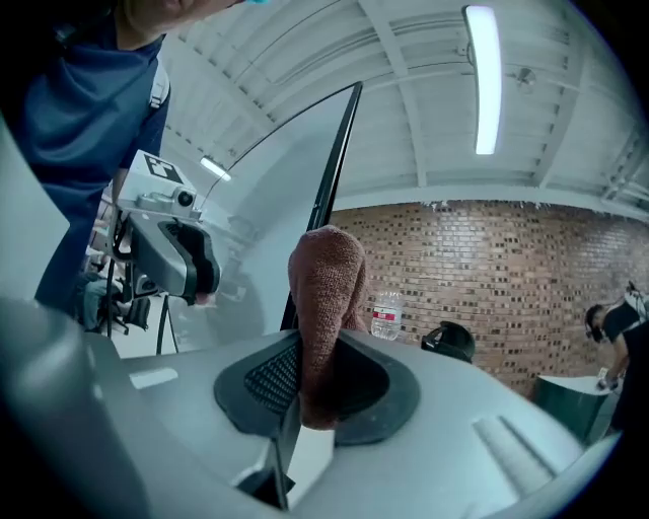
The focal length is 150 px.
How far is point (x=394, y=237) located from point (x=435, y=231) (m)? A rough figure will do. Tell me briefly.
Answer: A string stretched from point (x=394, y=237) to point (x=435, y=231) would measure 0.5 meters.
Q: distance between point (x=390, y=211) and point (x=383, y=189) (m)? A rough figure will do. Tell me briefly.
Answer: Taking depth into account, point (x=390, y=211) and point (x=383, y=189) are 0.4 meters apart.
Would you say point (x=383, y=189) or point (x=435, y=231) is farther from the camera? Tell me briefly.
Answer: Comparing point (x=435, y=231) and point (x=383, y=189), the more distant object is point (x=383, y=189).
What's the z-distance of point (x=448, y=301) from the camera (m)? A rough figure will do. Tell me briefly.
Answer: The estimated depth of point (x=448, y=301) from the camera is 1.2 meters.
